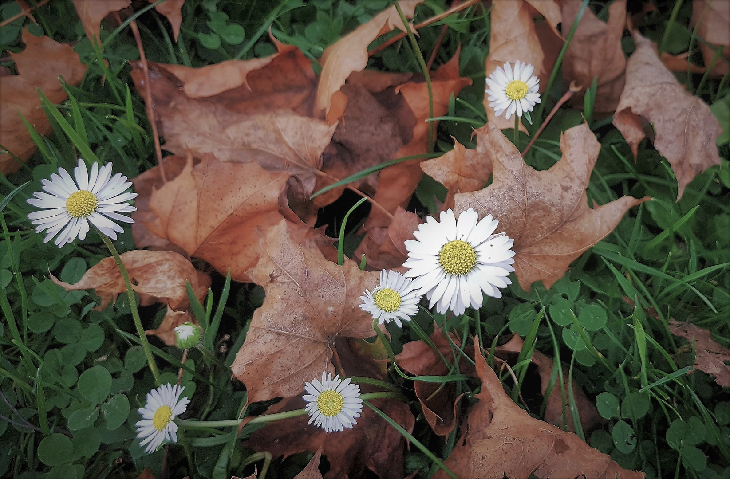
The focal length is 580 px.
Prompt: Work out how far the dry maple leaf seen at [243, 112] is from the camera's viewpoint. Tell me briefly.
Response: It's about 16.5 centimeters away.

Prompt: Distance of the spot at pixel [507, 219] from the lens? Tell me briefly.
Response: I'd say 14.2 centimeters.

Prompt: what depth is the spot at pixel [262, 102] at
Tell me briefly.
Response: About 16.7 centimeters from the camera.

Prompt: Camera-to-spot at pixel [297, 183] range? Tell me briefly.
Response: 15.7 centimeters, roughly.

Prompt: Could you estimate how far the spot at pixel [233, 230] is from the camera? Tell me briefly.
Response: That's 14.8 centimeters.

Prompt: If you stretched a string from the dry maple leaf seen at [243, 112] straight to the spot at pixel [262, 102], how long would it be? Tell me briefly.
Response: About 0.6 centimeters.

